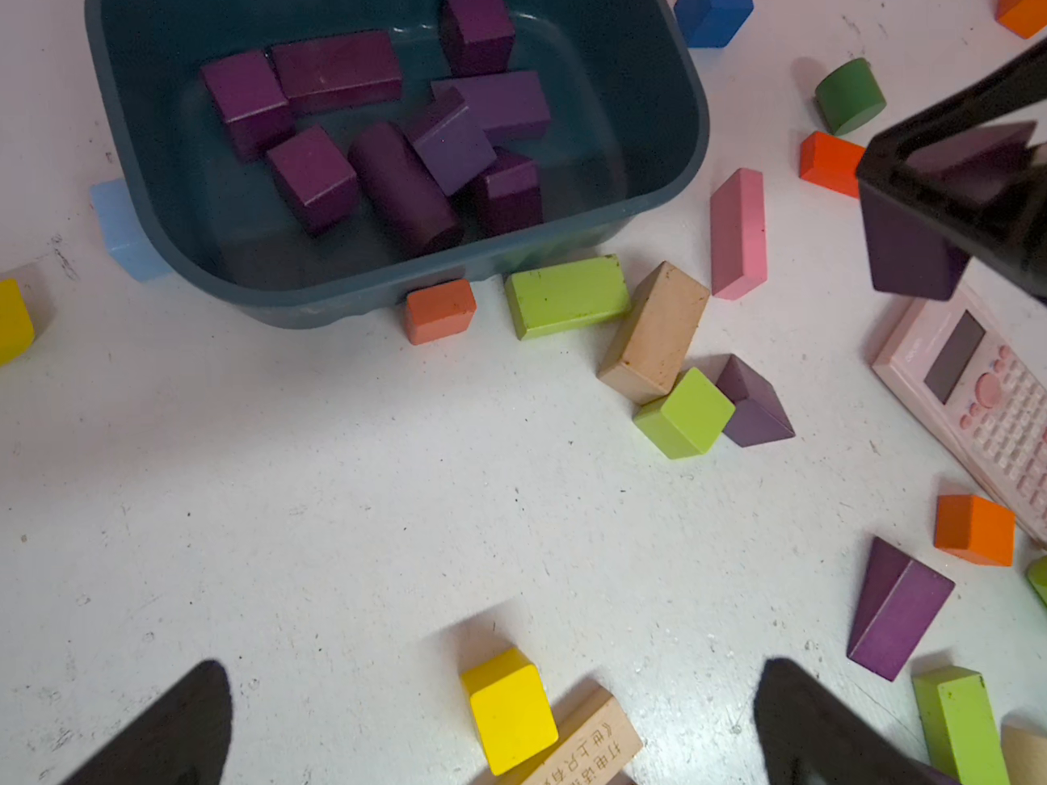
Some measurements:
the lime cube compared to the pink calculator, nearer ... The lime cube.
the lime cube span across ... 0.039 metres.
